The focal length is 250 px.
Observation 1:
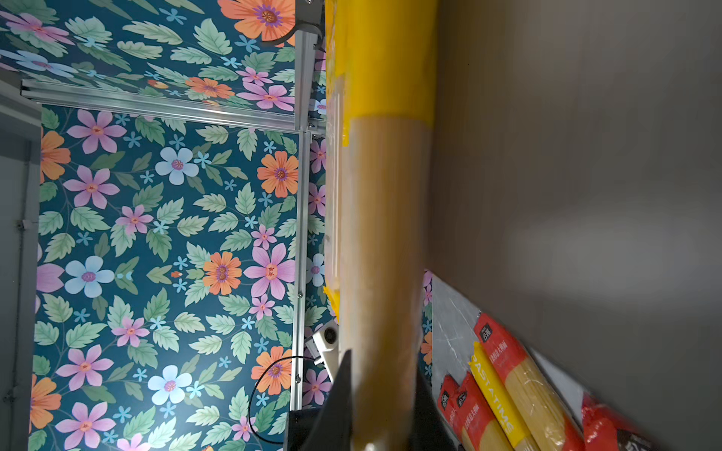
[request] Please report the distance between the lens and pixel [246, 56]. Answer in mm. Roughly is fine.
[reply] 447 millimeters
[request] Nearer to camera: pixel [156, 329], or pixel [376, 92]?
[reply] pixel [376, 92]
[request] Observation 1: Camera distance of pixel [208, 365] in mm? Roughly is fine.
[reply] 649 millimeters
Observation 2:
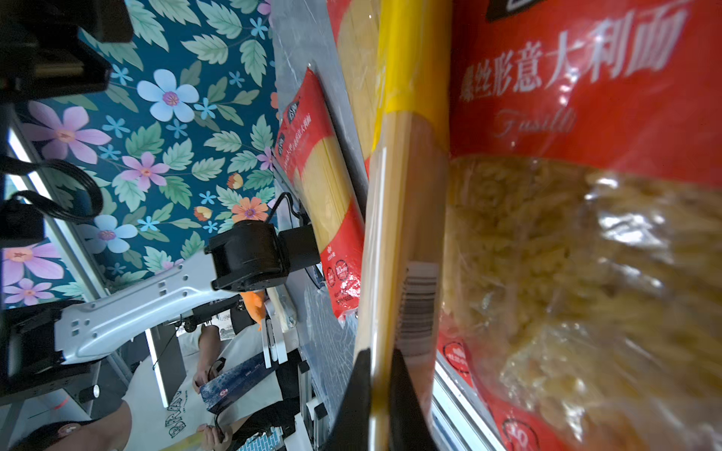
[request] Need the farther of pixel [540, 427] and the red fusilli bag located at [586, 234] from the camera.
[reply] pixel [540, 427]
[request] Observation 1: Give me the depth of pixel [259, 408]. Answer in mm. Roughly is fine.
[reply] 680 millimeters
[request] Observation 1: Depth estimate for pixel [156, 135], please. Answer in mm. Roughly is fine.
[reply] 635 millimeters
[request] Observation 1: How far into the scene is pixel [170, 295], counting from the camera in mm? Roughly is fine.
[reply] 632 millimeters
